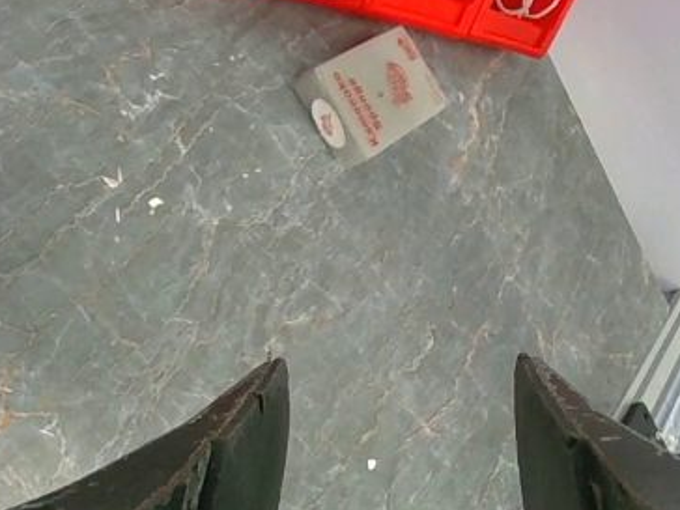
Input: Find the depth of point (415, 226).
a) 43.3 inches b) 21.2 inches c) 10.4 inches d) 5.1 inches
Output: b
Input: How far does the camera sit from point (656, 275)?
a) 47.4 inches b) 32.5 inches c) 22.3 inches d) 69.0 inches
Output: b
Input: From this vantage point, how far off is point (230, 176)?
a) 37.5 inches b) 8.1 inches c) 17.4 inches d) 80.6 inches
Output: c
Input: If I'm looking through this camera, how far away is point (185, 129)?
a) 16.9 inches b) 10.7 inches
Output: a
Input: Depth reading at point (623, 85)?
a) 13.6 inches b) 29.8 inches
Output: b
Input: Distance from camera: which is greater, point (21, 410) or point (404, 361)?
a) point (404, 361) b) point (21, 410)
Output: a
Input: Give me the direct distance from point (230, 176) to point (415, 226).
a) 8.9 inches b) 6.1 inches
Output: b
Input: how far point (21, 410) from point (623, 85)
a) 41.3 inches b) 25.9 inches
Output: b
